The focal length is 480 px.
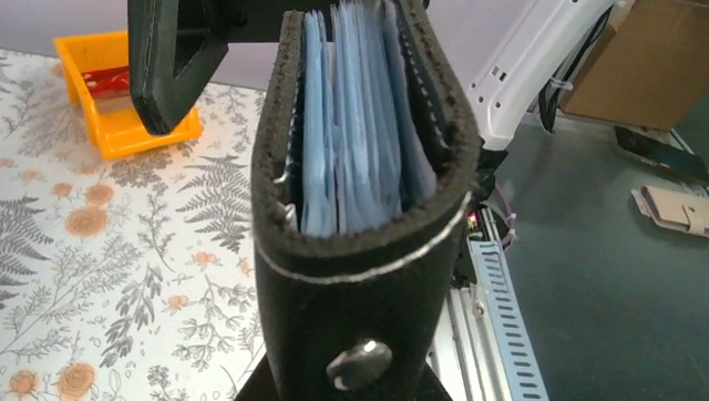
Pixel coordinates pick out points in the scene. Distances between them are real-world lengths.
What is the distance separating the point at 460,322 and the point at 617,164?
0.471m

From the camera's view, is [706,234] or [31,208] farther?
[706,234]

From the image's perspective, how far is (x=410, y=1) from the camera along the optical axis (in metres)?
0.077

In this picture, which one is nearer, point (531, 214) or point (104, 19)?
point (531, 214)

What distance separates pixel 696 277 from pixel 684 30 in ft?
1.321

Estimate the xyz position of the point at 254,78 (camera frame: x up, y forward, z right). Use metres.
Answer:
(0.199, 0.771, -0.164)

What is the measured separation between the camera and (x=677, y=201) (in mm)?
737

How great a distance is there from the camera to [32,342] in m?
0.400

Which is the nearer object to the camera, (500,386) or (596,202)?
(500,386)

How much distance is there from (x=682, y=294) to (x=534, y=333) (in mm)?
246

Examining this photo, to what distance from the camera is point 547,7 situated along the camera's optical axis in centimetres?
42.7

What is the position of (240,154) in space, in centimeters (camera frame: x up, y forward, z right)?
(6.0, 62.2, -15.0)

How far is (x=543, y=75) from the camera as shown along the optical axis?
1.472 ft

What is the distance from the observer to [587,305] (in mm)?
577

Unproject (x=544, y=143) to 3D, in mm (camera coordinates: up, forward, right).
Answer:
(95, 802, 313)

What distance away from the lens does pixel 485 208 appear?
64.3cm

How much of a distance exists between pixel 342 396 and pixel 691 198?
0.867 meters

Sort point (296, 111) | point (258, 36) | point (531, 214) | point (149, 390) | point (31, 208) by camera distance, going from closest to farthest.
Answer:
point (296, 111), point (258, 36), point (149, 390), point (31, 208), point (531, 214)

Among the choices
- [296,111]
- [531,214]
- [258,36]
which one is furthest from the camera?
[531,214]

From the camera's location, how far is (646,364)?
1.760ft

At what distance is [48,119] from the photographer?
1.917 feet

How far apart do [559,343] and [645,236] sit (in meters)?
0.271

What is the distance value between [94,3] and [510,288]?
0.707 m
